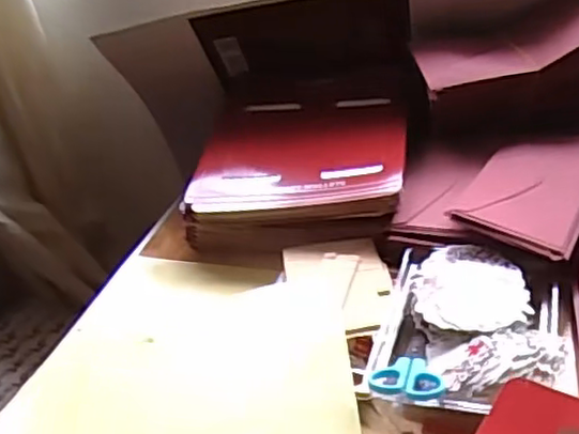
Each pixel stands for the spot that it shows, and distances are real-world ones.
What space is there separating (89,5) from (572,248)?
0.671 metres

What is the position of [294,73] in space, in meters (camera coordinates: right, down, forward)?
(0.006, -0.157, 0.784)

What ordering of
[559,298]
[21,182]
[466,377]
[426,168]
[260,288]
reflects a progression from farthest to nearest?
[21,182], [426,168], [260,288], [559,298], [466,377]

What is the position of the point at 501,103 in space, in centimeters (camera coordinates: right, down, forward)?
(22.2, -11.9, 73.8)

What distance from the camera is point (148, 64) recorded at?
2.668 ft

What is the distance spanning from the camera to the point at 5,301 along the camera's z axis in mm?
1252

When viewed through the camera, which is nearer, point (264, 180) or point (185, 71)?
point (264, 180)

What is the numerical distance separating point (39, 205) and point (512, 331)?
0.722m

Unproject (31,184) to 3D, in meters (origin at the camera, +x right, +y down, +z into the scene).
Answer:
(-0.356, -0.045, 1.006)

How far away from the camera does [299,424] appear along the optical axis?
0.480 meters

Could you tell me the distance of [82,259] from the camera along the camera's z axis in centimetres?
104.0

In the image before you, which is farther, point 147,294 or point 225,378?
point 147,294

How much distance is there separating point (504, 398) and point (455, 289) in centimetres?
12.4

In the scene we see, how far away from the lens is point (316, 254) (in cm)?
62.3

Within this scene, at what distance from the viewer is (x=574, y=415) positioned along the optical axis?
41.7 cm

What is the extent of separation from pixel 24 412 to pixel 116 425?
7.8cm

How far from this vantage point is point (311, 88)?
77.8cm

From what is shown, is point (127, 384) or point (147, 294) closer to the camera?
point (127, 384)

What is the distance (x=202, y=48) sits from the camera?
0.798m

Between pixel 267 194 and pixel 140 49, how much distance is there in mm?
250

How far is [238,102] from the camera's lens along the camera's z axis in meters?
0.810

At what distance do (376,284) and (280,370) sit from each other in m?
0.109

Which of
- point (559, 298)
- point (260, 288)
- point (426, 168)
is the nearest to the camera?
point (559, 298)
